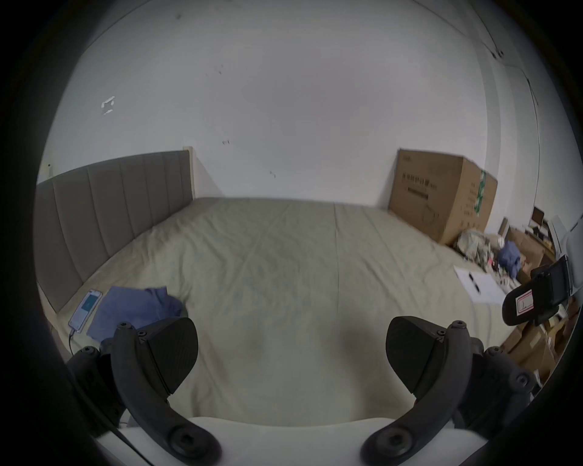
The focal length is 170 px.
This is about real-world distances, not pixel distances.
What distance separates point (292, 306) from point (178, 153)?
106.7cm

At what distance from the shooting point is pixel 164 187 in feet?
2.421

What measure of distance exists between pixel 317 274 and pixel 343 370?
0.267 m

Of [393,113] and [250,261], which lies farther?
[393,113]

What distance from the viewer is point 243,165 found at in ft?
3.551

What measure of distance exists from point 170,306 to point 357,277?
465mm

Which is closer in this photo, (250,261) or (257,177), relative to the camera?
(250,261)

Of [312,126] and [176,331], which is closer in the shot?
[176,331]

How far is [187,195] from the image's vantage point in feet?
3.297

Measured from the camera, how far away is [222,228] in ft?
2.225

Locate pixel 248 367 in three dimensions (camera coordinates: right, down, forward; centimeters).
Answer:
(-7.1, 22.0, 21.9)

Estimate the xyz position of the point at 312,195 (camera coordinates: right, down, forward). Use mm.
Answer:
(150, -267, 1195)

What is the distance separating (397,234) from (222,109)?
1.307m

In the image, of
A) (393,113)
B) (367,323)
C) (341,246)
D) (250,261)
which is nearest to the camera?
(367,323)

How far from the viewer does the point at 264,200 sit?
3.629 feet

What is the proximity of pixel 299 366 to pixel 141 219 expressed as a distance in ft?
2.716

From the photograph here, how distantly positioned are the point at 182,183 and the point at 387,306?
1.192 metres

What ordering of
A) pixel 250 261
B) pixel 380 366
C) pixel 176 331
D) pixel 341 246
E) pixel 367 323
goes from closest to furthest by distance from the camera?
1. pixel 176 331
2. pixel 380 366
3. pixel 367 323
4. pixel 250 261
5. pixel 341 246

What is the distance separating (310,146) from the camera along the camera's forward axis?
1.047 metres

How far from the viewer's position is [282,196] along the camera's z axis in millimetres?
1189

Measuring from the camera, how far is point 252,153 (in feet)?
3.448

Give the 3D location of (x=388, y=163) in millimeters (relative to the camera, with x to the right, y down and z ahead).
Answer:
(724, -523, 1097)

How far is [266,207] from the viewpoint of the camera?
0.970 metres
